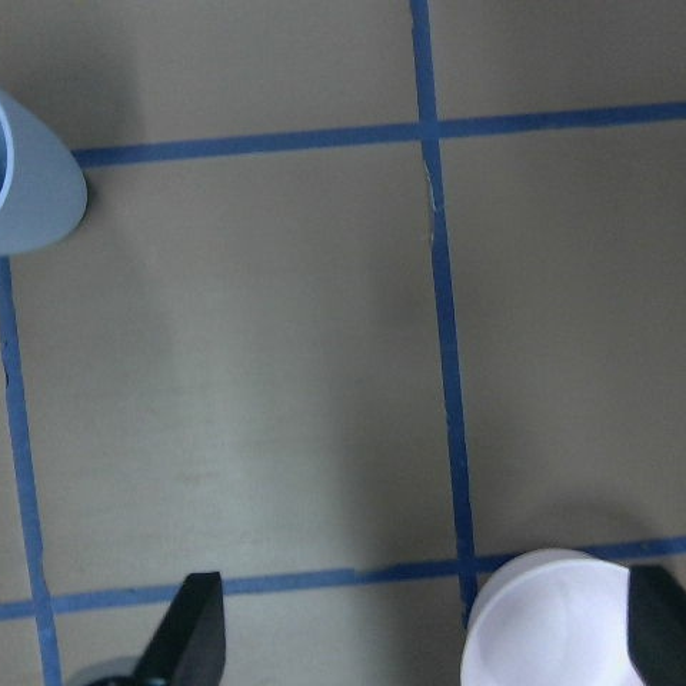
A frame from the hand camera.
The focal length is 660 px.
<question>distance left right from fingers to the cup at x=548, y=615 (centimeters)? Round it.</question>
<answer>9 cm right, approximately.</answer>
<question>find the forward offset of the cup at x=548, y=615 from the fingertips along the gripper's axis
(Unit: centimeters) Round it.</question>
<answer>The cup at x=548, y=615: 20 cm.</answer>
